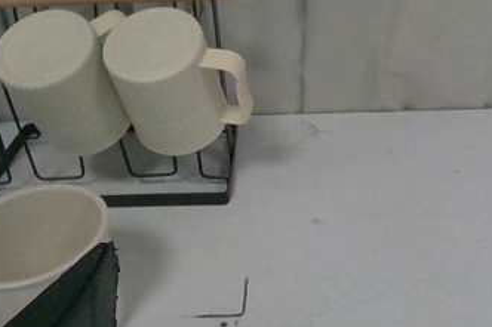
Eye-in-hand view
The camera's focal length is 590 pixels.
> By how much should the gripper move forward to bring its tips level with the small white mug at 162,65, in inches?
12.1 in
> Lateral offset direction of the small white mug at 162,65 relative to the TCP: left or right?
left
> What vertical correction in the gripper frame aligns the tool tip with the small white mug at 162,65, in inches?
down: 4.4 in
